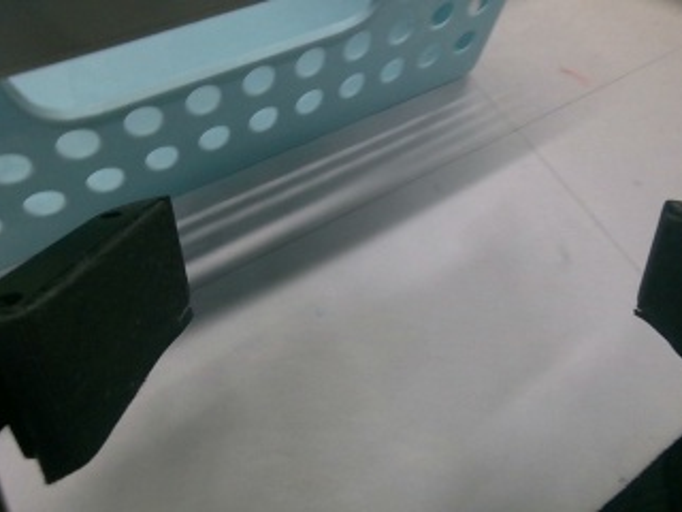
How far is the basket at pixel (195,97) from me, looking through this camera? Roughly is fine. About 11 cm
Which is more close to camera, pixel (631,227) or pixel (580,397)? Pixel (580,397)
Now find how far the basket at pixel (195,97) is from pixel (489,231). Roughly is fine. About 9 cm
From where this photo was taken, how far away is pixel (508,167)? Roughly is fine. About 16 cm
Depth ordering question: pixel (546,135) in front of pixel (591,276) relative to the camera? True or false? False
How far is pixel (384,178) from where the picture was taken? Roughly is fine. About 15 cm
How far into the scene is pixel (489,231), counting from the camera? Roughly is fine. About 15 cm
